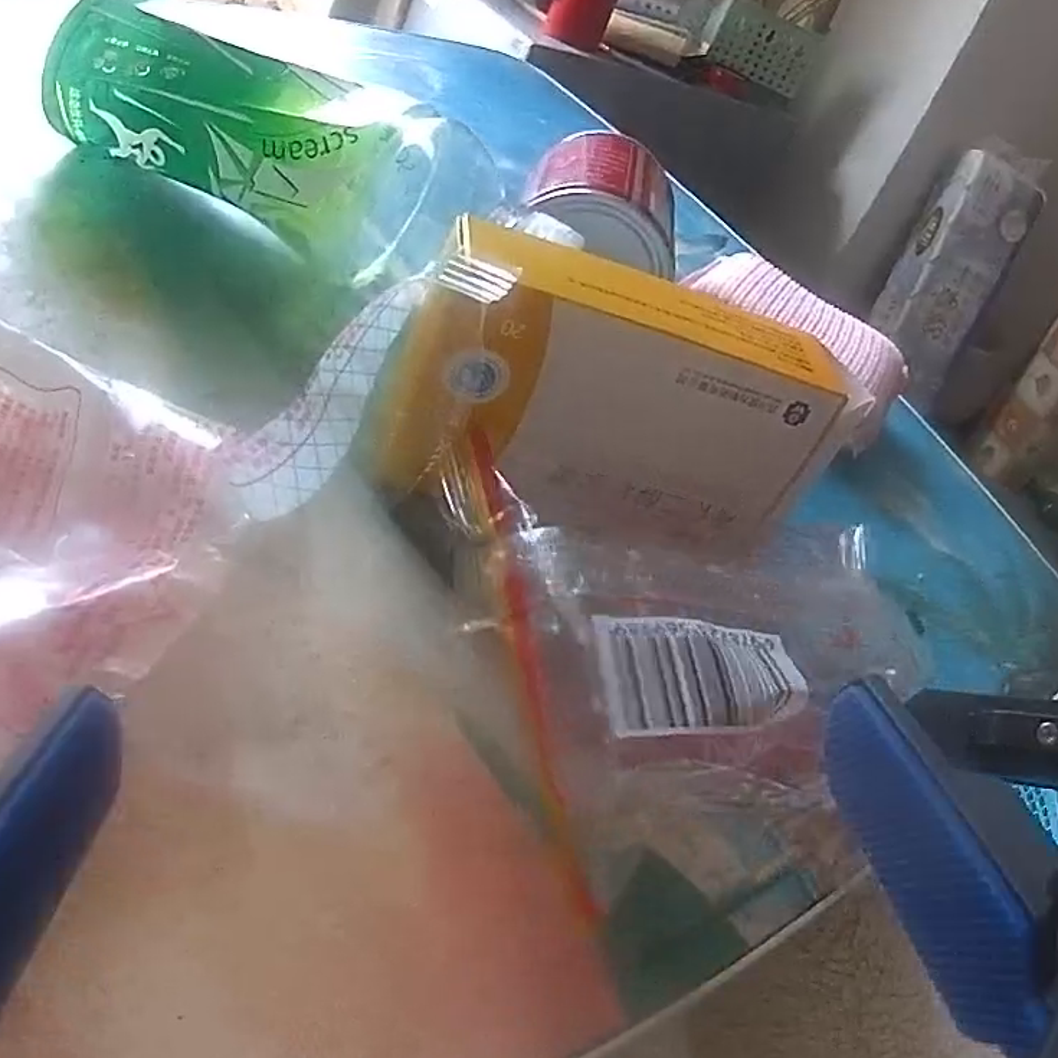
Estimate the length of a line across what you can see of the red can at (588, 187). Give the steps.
Physical size ≈ 5.3 cm
Opposite edges: (534, 168), (672, 216)
Apparent size = √((672 − 534)² + (216 − 168)²) = 146 px
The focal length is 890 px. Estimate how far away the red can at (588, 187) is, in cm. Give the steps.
Distance = focal length × physical size ÷ apparent size = 890 × 5.3 ÷ 146 = 32.3 cm
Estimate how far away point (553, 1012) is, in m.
0.144
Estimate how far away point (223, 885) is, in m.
0.141
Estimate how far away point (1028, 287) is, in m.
1.578
